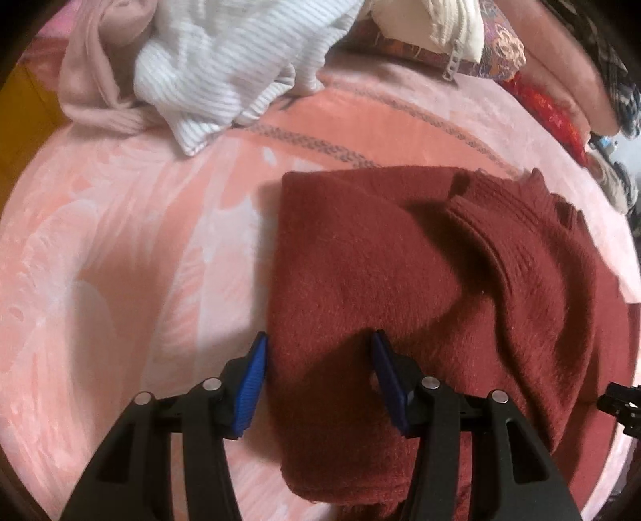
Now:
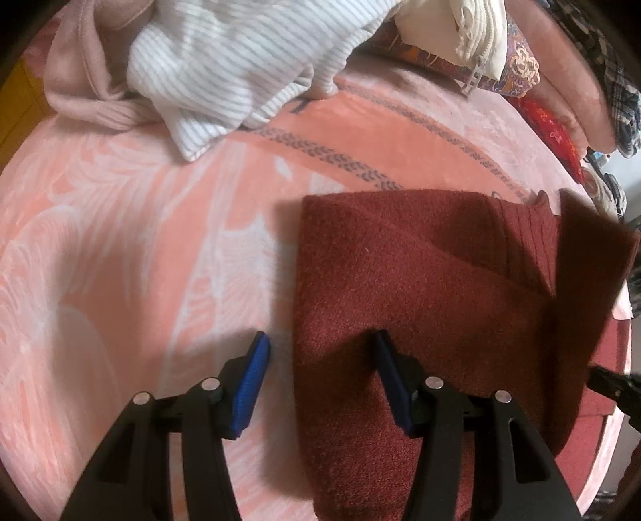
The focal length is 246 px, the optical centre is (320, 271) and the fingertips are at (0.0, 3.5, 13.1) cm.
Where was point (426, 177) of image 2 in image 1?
[404, 156]
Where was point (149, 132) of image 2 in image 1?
[156, 135]
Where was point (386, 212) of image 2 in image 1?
[359, 185]
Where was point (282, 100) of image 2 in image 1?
[268, 99]
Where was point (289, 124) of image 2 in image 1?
[276, 120]
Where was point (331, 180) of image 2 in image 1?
[311, 162]
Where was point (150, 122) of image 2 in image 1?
[157, 126]
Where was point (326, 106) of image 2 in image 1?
[312, 102]
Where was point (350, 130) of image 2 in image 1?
[332, 120]
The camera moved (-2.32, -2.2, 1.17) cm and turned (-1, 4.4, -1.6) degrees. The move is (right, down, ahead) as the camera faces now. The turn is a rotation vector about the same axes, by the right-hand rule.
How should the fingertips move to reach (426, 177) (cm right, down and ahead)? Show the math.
Match in image 1: (404, 156)
Lens distortion: large, but it mostly cancels out here
Without the rotation = (404, 156) rotated by (1, -4.4, 1.6) degrees = (387, 156)
Shift in x = 387 - 426 = -39 px
Pixels from centre = 387 - 320 = 67 px
Depth = (focal length * move right - pixels from centre * move ahead) / shift = (246 * (-2.32) - 67 * 1.17) / (-39) = (-570.72 - 78.39) / (-39) = -649.11 / (-39) = 16.6 cm
Right of the camera: about 8.2 cm
Down from the camera: about -7.2 cm
From the fingertips = (right, down, depth) - fingertips = (8.2, -7.2, 16.6) - (0.0, 3.5, 13.1) = (8.2, -10.7, 3.5) cm
Is that point where the fingertips would close? no
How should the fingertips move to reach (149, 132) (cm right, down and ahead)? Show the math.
Match in image 1: (156, 135)
Lens distortion: too large to triangulate
Estimated depth: about 14.1 cm
Right of the camera: about -14.0 cm
Down from the camera: about -11.4 cm
From the fingertips = (right, down, depth) - fingertips = (-14.0, -11.4, 14.1) - (0.0, 3.5, 13.1) = (-14.0, -14.9, 1.0) cm
Is that point where the fingertips would close? no
